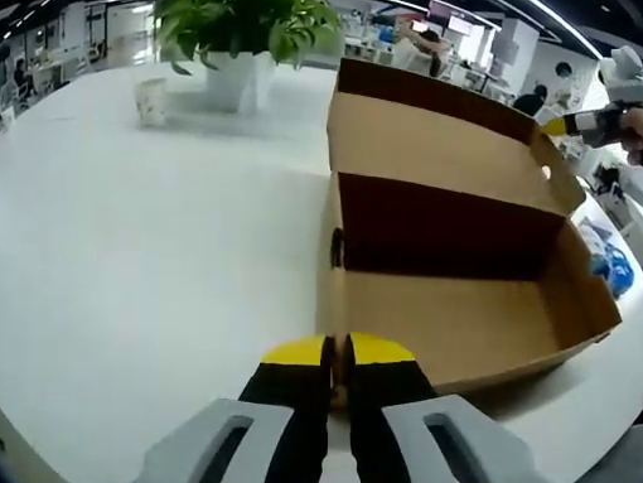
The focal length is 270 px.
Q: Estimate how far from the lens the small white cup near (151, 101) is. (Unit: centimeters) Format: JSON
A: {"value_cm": 36.2}
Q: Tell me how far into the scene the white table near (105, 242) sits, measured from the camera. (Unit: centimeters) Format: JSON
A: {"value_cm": 22.0}
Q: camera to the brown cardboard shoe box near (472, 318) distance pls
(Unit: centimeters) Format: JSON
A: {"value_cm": 21.2}
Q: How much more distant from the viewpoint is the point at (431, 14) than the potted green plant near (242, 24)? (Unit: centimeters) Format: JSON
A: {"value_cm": 180.1}
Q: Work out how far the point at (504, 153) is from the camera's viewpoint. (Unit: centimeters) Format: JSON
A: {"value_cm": 26.1}
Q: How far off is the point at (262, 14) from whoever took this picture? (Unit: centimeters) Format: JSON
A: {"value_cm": 30.6}
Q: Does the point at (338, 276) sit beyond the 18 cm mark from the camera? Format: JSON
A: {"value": false}
